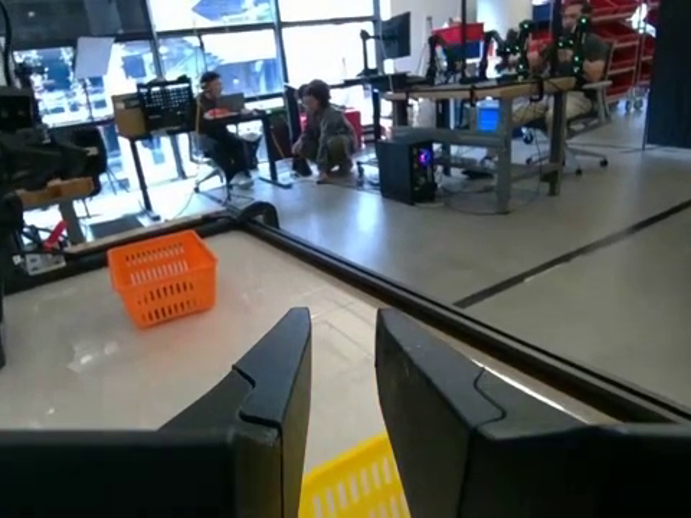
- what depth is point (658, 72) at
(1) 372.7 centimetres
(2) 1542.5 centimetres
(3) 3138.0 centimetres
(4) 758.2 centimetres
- (1) 372.7 centimetres
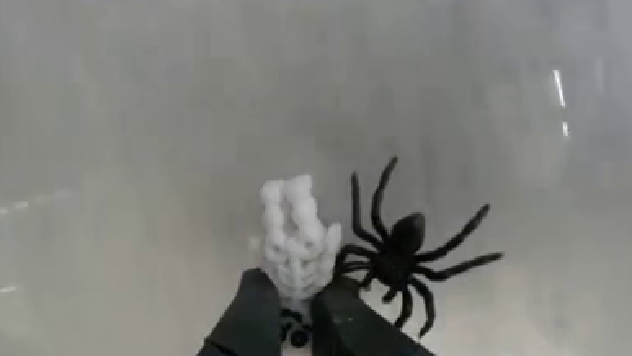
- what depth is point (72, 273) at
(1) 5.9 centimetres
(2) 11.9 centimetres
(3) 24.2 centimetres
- (2) 11.9 centimetres
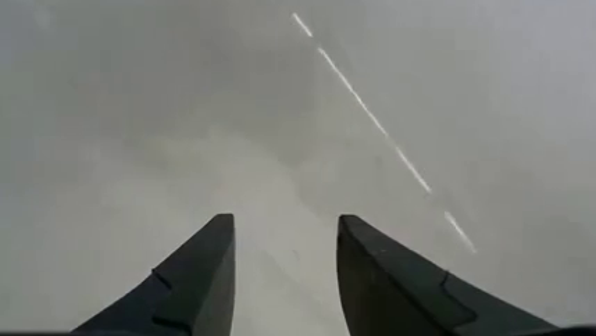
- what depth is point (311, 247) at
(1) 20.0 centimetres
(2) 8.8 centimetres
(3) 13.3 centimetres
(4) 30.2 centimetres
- (1) 20.0 centimetres
